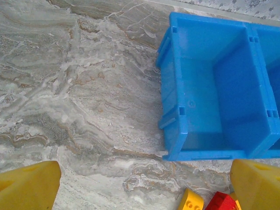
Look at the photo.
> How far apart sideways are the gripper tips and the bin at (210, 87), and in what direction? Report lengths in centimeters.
right 14.7 centimeters
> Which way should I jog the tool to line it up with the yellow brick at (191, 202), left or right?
right
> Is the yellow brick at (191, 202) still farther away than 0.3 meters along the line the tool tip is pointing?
no
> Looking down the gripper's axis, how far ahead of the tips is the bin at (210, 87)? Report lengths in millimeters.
294 millimeters
